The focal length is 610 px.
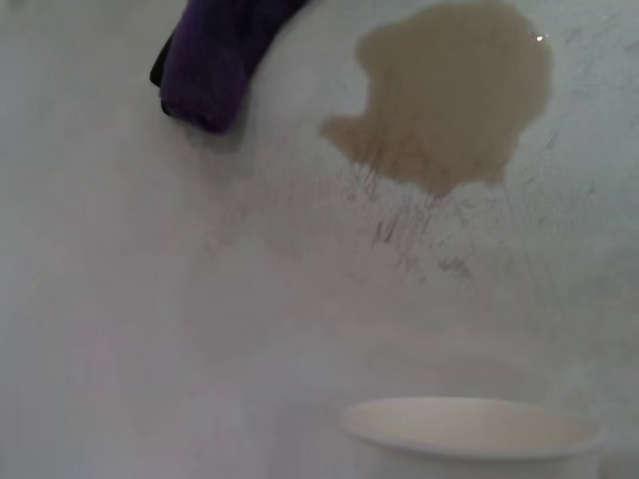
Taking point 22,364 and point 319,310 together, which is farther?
point 22,364

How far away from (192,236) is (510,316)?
159mm

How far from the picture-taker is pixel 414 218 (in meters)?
0.252

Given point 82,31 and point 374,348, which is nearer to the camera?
point 374,348

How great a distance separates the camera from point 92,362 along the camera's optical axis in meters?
0.324

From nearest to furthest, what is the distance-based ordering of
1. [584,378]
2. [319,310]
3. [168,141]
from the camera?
[584,378], [319,310], [168,141]

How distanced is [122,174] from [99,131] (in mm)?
36

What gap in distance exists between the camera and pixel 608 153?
222 mm

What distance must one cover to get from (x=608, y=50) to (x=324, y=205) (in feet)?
0.413

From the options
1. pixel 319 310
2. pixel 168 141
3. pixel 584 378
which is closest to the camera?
pixel 584 378

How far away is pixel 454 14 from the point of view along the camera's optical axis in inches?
10.13

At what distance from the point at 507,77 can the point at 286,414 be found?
0.548ft

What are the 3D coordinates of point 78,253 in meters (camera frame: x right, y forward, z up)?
(-0.132, 0.345, -0.007)

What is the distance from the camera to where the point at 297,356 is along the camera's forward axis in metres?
0.266

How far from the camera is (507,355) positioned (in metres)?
0.225

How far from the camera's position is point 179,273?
12.04 inches

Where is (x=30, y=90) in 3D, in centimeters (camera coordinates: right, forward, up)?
(-18.1, 39.3, 9.7)

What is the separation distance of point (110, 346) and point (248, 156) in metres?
0.124

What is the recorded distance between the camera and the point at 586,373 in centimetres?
21.2

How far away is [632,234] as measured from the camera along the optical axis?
214 millimetres

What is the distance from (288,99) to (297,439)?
15.6 centimetres

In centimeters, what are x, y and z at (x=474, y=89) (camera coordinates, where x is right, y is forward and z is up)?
(6.6, 24.8, 6.2)
